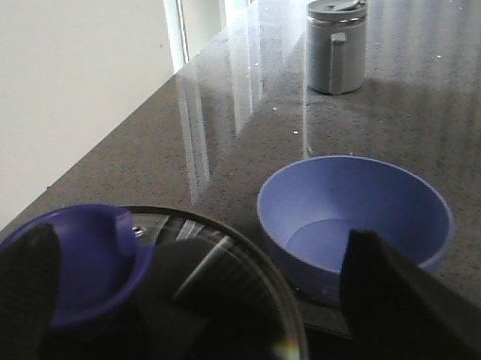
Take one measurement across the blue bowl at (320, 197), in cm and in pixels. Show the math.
Physical size ≈ 14.6 cm
Edge pixels: (269, 250), (437, 191)
Apparent size = sqrt((437 - 269)^2 + (250 - 191)^2) = 178 px
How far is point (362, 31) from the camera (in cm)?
65.9
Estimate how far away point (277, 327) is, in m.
0.191
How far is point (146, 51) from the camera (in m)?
0.717
